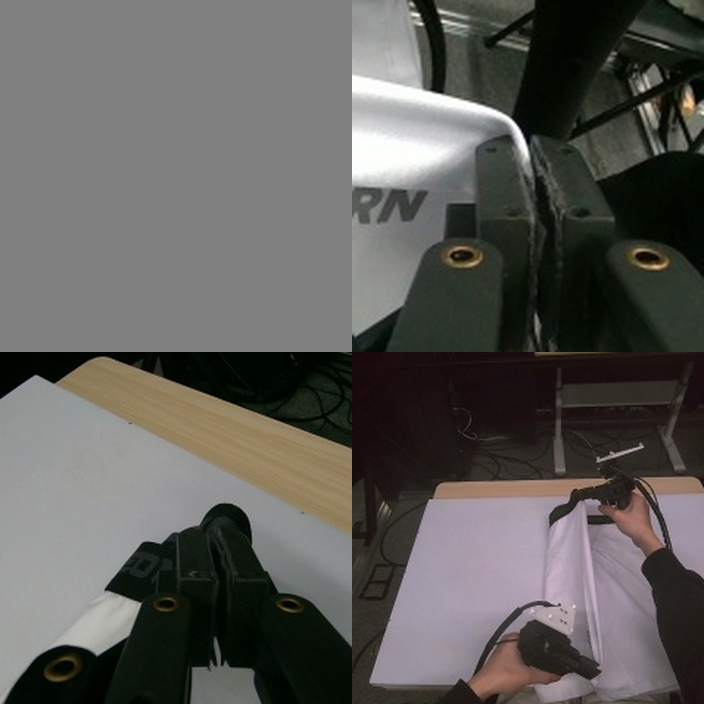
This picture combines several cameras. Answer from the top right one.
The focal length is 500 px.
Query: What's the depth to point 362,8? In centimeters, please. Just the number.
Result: 25.3
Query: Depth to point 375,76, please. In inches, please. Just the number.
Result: 9.1
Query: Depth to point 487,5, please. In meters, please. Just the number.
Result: 1.476
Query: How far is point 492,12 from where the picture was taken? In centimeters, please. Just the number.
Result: 146.8
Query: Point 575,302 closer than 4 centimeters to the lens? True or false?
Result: false
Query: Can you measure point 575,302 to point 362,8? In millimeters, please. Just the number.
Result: 223
